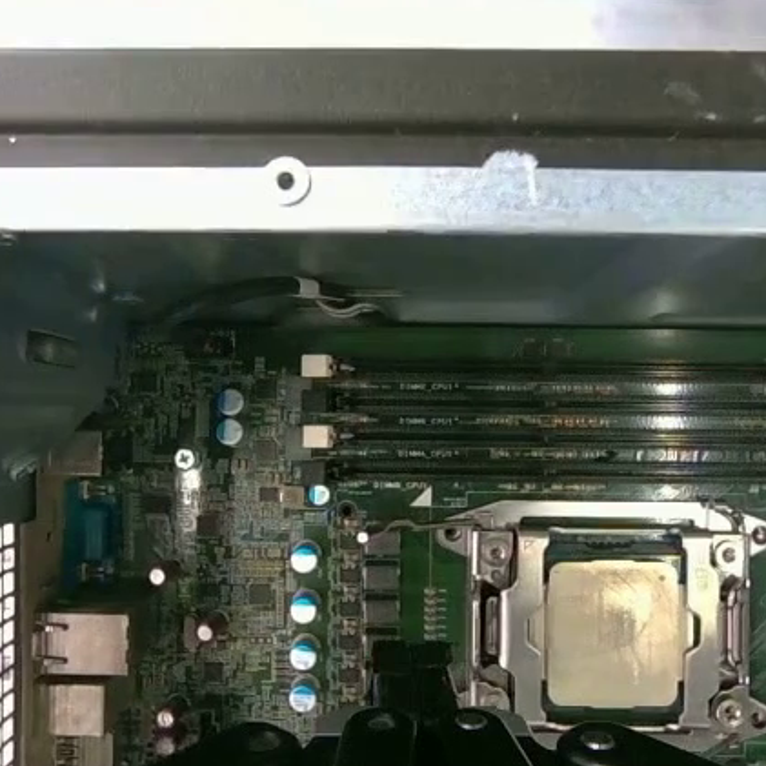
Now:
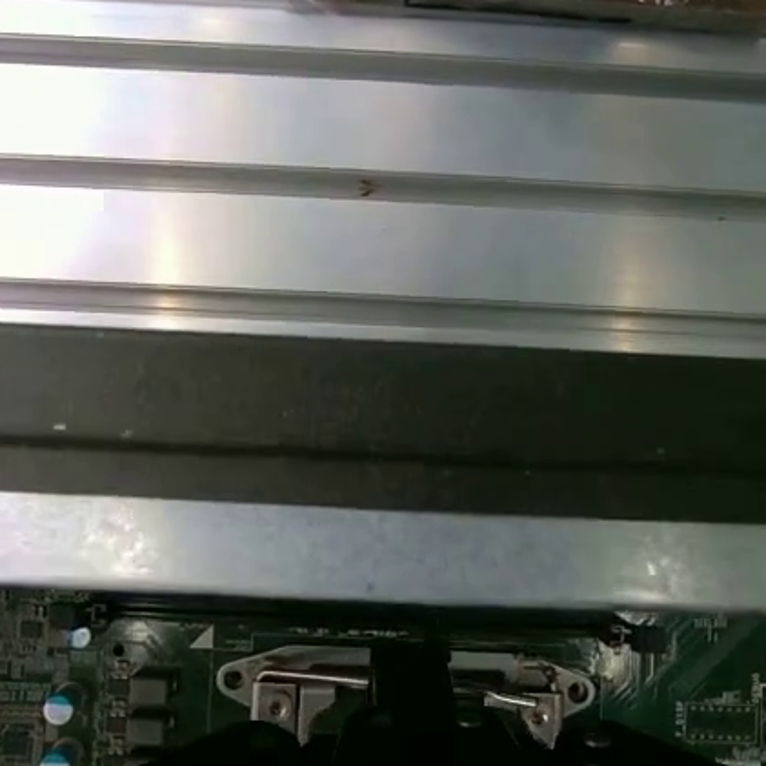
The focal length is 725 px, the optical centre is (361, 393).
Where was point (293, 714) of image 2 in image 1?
[513, 555]
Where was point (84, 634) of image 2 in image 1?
[323, 492]
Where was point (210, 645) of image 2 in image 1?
[428, 503]
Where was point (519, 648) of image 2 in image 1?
[707, 498]
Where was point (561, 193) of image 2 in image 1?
hidden
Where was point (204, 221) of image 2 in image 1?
hidden
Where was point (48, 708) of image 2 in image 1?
[295, 558]
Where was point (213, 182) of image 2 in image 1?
hidden
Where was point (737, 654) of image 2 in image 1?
out of view
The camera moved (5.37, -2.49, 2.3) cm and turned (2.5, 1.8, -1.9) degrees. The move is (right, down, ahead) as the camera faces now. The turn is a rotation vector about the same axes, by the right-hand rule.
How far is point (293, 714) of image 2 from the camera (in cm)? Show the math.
Same point in image 1: (513, 555)
Lens distortion: small
Without the rotation = (513, 555) rotated by (-2.5, -1.8, 1.9) degrees = (485, 592)
Parallax in x = 485 - 293 = 192 px
Pixels from centre = 485 - 361 = 124 px
Depth = (focal length * move right - pixels from centre * move ahead) / parallax = (725 * 5.37 - 124 * 2.3) / 192 = (3893.25 - 285.2) / 192 = 3608.05 / 192 = 18.8 cm
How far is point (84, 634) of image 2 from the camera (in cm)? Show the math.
Same point in image 1: (323, 492)
Lens distortion: small
Without the rotation = (323, 492) rotated by (-2.5, -1.8, 1.9) degrees = (296, 523)
Parallax in x = 296 - 84 = 212 px
Pixels from centre = 296 - 361 = -65 px
Depth = (focal length * move right - pixels from centre * move ahead) / parallax = (725 * 5.37 - (-65) * 2.3) / 212 = (3893.25 - (-149.5)) / 212 = 4042.75 / 212 = 19.1 cm
